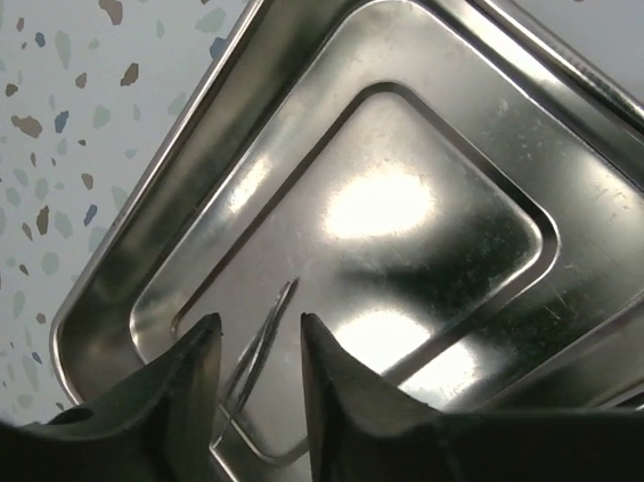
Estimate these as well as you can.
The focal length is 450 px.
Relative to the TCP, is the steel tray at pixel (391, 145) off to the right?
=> yep
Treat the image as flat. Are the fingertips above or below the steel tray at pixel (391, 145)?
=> below
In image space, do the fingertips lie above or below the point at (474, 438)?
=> above
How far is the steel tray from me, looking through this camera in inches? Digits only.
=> 6.7
